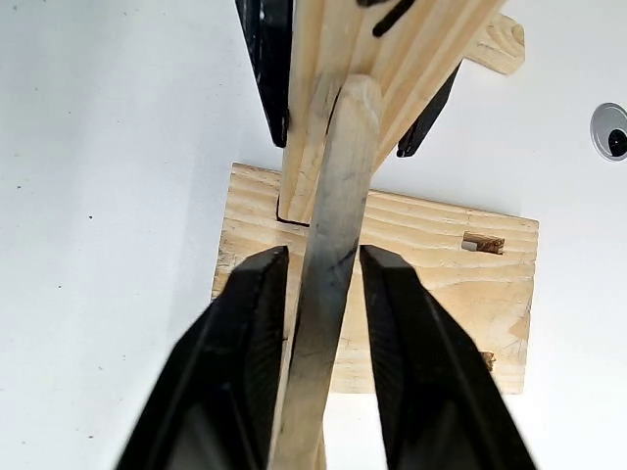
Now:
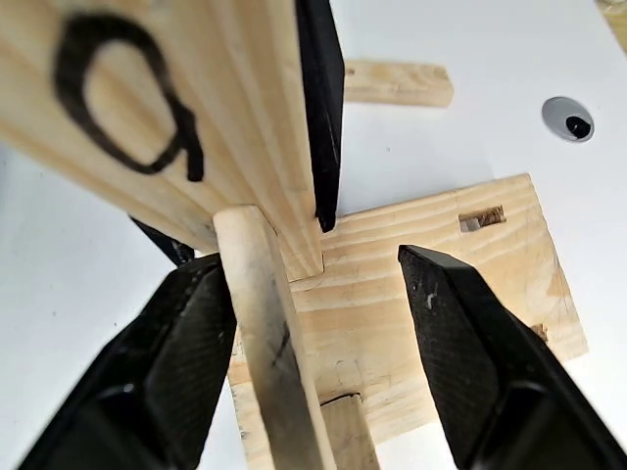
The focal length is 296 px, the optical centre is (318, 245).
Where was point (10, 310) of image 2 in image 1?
out of view
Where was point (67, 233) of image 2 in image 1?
[40, 86]
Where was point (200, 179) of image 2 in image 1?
moved
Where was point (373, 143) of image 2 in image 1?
hidden
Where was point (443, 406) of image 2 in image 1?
on the gripper
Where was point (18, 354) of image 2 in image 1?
out of view
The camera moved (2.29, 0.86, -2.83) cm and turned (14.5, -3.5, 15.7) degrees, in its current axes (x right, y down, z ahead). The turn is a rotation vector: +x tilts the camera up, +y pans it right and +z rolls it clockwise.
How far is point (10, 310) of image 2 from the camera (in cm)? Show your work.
Same point in image 1: out of view, so can't triangulate
Depth: about 21.4 cm
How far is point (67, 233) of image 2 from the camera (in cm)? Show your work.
Same point in image 1: (40, 86)
Lens distortion: small
Corrected for the turn = (40, 86) rotated by (-14.5, 3.5, -15.7) degrees = (69, 244)
Shift in y = 244 - 233 = 11 px
Pixels from centre = 244 - 245 = -1 px
Depth = (focal length * move down - pixels from centre * move ahead) / shift = (296 * 0.86 - (-1) * (-2.83)) / 11 = (254.56 - 2.83) / 11 = 251.73 / 11 = 22.9 cm
